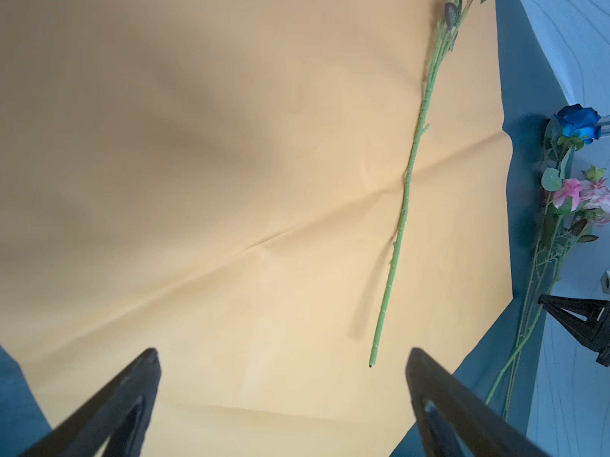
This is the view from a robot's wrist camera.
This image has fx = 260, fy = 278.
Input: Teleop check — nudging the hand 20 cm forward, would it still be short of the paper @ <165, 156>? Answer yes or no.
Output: no
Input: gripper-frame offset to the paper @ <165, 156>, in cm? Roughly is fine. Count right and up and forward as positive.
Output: -7, 5, 9
